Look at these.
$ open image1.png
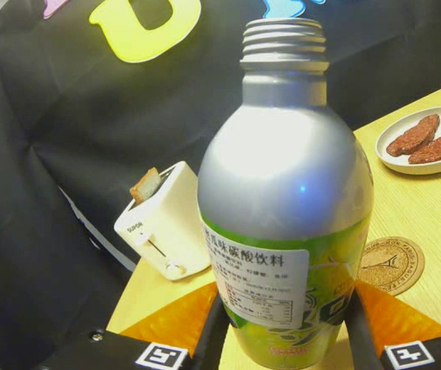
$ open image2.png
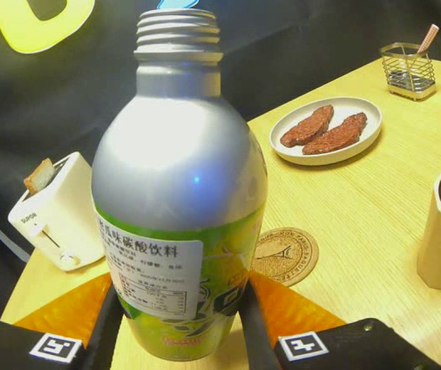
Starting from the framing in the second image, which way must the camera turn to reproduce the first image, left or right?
Left
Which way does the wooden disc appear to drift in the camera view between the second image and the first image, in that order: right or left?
Right
